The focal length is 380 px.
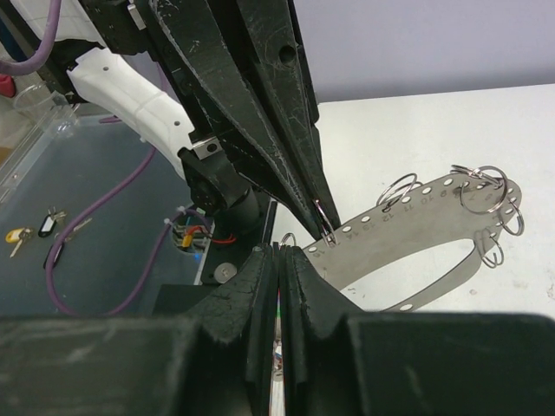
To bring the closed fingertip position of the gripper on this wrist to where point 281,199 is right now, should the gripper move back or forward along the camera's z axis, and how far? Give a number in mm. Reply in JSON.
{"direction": "forward", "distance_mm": 42}

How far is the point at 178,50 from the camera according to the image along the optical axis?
0.16 meters

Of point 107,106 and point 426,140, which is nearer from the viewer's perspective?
point 107,106

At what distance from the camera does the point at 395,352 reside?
32mm

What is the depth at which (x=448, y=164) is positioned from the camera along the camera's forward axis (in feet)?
1.71

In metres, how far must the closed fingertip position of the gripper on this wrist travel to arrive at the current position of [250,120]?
0.06

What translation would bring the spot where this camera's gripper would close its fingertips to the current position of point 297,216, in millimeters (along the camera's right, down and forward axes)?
(9, -14, 30)

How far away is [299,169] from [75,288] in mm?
473

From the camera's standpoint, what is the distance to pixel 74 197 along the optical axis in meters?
0.65

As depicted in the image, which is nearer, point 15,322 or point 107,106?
point 15,322

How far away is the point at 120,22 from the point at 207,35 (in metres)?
0.14

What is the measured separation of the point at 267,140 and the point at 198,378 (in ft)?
0.45

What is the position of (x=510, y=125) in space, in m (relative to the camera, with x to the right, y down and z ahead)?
(0.345, -0.123, 0.544)

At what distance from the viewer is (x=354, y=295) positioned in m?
0.43

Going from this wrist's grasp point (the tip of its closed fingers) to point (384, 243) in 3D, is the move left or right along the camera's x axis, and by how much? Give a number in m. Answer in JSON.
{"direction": "right", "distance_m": 0.050}

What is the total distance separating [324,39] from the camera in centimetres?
60.0

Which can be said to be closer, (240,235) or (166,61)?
(166,61)

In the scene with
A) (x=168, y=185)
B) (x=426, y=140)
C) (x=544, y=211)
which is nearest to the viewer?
(x=544, y=211)

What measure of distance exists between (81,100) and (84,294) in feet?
0.85

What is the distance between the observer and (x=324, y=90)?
675mm

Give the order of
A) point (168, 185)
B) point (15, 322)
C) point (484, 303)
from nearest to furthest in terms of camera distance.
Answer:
point (15, 322)
point (484, 303)
point (168, 185)

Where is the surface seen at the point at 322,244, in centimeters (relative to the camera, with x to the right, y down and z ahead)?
(2.0, 1.7, 17.1)

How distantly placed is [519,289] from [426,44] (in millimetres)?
396

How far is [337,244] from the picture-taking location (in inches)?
6.74

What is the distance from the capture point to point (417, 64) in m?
0.61

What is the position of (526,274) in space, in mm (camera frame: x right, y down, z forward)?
(273, 73, 402)

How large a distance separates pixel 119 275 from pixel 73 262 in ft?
0.29
